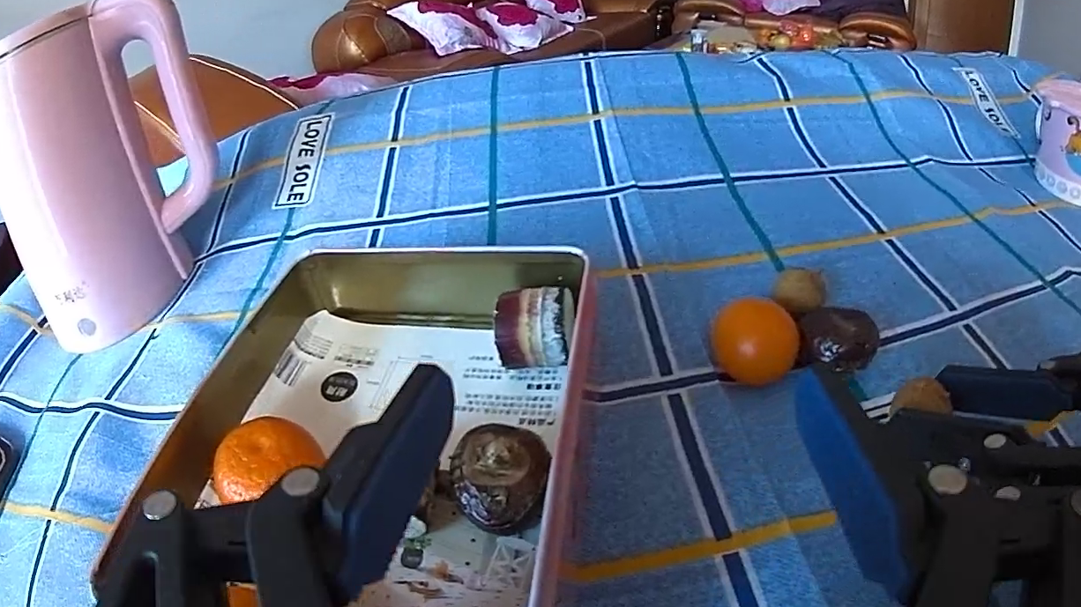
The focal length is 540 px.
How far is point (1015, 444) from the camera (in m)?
0.115
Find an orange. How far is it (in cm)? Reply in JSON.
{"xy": [752, 333], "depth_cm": 20.5}
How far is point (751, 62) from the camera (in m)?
0.452
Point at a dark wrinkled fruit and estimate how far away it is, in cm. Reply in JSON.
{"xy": [840, 336], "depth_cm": 20.7}
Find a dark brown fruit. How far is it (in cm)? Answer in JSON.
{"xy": [497, 464], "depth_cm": 15.9}
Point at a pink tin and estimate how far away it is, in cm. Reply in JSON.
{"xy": [1080, 122], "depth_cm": 29.8}
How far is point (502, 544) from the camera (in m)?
0.155
